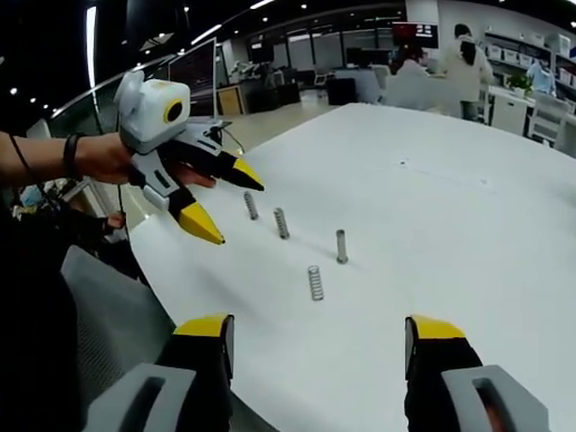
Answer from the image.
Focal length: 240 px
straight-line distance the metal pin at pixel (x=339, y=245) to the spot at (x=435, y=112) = 1199 millimeters.
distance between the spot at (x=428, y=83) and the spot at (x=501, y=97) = 1717 millimeters.
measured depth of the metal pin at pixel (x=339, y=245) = 318 millimeters.
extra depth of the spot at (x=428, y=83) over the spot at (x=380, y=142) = 344 millimeters.
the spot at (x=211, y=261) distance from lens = 396 millimeters.
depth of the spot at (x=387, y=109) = 967 millimeters.
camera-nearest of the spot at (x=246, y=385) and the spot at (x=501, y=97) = The spot at (x=246, y=385).
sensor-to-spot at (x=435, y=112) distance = 1032 millimeters.
